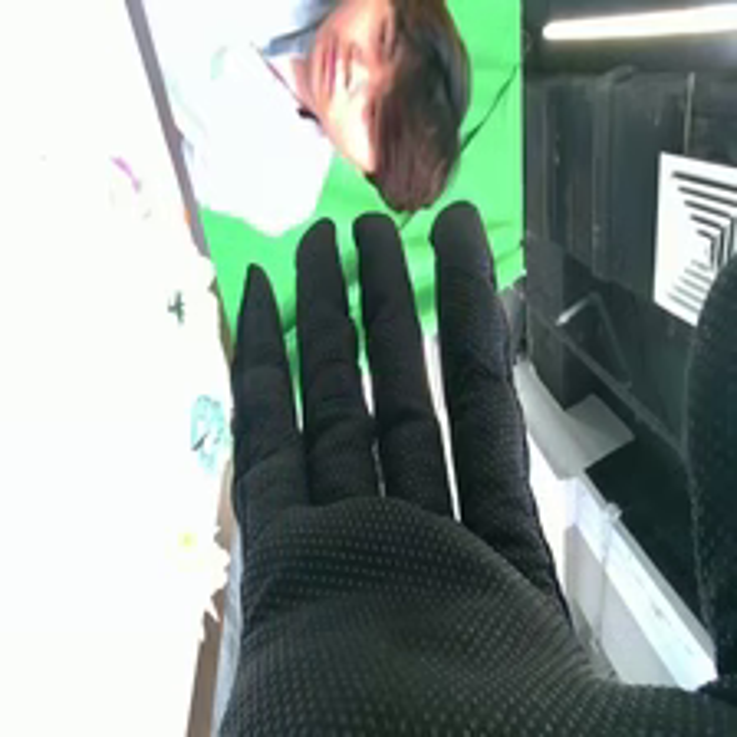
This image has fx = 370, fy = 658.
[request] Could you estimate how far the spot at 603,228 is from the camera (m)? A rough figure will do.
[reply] ~1.83 metres.
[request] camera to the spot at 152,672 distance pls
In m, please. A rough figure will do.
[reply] ~0.22 metres.
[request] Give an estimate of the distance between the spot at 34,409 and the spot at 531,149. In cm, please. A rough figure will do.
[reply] ~240 centimetres.
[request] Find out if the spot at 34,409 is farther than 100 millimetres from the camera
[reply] Yes.
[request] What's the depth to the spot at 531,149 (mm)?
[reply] ~2177 millimetres.
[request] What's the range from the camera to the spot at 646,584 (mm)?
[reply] ~1735 millimetres.
